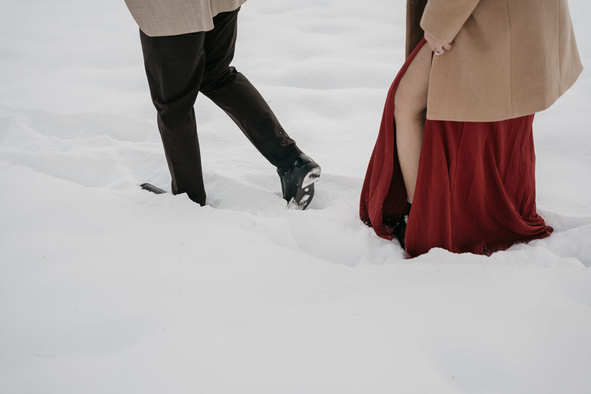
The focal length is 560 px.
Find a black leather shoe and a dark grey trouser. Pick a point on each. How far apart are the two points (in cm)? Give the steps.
Black leather shoe: pixel (299, 182), depth ≈ 226.5 cm
Dark grey trouser: pixel (217, 84), depth ≈ 224.8 cm
Offset in the image plane ≈ 51.5 cm
Depth offset = 226.5 - 224.8 = 1.7 cm
Distance = √(offset in the image plane² + depth offset²) = √(51.5² + 1.7²) = 51.5 cm
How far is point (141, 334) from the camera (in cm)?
159.1
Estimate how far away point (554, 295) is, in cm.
167.2
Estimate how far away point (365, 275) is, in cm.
181.1
